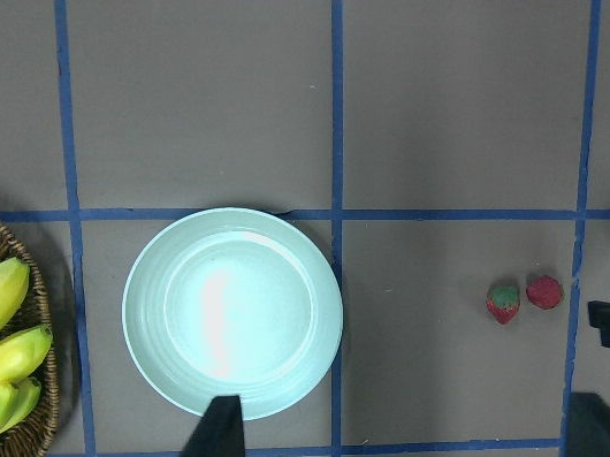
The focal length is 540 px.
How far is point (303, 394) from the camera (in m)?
0.506
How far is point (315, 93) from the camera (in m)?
0.489
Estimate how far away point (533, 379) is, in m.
0.548
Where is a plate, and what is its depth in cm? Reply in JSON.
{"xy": [234, 302], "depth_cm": 50.4}
